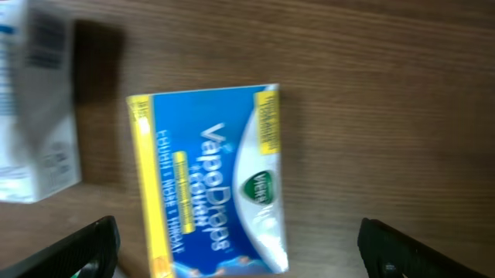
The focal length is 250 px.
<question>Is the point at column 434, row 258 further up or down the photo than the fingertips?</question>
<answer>Down.</answer>
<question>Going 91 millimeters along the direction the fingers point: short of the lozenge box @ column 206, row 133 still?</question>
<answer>No.</answer>
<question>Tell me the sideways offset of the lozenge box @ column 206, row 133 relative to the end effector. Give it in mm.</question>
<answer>21 to the left</answer>
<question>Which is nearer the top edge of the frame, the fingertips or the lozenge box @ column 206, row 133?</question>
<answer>The lozenge box @ column 206, row 133.</answer>
